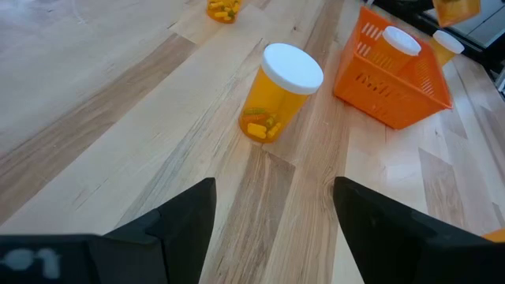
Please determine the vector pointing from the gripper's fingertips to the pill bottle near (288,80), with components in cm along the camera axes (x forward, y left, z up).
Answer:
(5.1, -1.1, 6.0)
